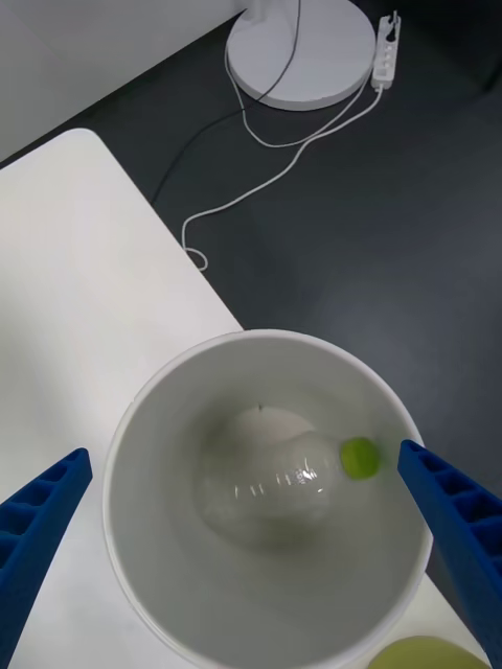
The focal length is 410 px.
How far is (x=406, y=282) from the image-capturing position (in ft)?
4.33

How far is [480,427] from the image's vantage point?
1.17 metres

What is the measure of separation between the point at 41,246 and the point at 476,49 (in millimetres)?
1842

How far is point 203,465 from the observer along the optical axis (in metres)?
0.46

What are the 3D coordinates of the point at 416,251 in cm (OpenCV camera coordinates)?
(55.9, -28.5, 134.8)

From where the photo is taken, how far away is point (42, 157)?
2.122 feet

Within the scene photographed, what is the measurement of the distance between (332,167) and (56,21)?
1.03 meters

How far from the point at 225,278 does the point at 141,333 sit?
84.9 cm

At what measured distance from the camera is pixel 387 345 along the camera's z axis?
1263mm

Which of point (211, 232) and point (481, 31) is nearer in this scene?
point (211, 232)

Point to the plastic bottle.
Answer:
(277, 487)

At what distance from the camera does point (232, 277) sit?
137.0cm

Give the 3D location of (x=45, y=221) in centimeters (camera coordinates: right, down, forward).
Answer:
(-30.1, -17.5, 61.1)

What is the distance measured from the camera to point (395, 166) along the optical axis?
4.766ft

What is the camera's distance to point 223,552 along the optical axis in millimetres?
379

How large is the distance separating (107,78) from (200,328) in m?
1.57

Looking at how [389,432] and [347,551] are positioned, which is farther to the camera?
[347,551]

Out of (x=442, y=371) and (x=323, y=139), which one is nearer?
(x=442, y=371)
